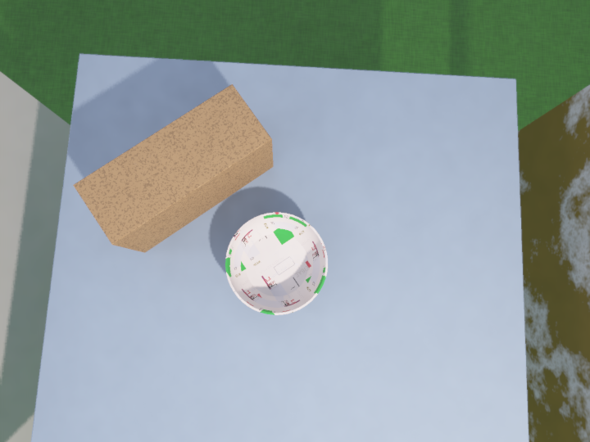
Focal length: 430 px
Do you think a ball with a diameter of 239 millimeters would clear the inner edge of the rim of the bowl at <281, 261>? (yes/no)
No.
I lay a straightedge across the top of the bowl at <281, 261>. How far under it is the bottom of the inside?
48 millimeters.
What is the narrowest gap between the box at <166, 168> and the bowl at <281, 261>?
57 millimeters.
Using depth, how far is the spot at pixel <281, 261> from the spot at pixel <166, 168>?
212 millimeters.
